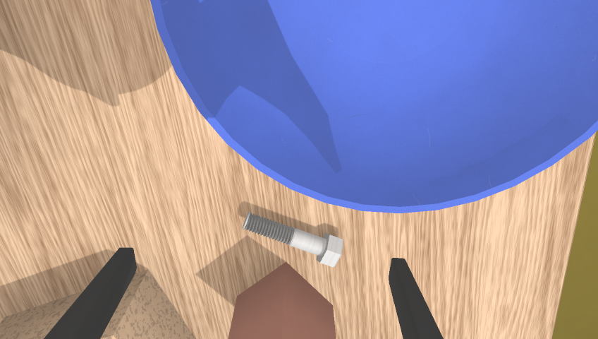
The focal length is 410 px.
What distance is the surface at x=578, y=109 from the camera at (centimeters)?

15.0 cm

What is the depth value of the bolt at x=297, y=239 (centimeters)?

21.2 cm

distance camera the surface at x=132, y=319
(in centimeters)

20.9 cm

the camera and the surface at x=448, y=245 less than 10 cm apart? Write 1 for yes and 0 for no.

0

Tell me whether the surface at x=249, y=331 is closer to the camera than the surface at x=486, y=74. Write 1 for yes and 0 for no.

0

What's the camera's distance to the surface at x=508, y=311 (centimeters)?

24.8 cm

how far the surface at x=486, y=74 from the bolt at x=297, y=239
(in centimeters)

11.8 cm

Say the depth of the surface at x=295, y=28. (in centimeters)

17.4 cm

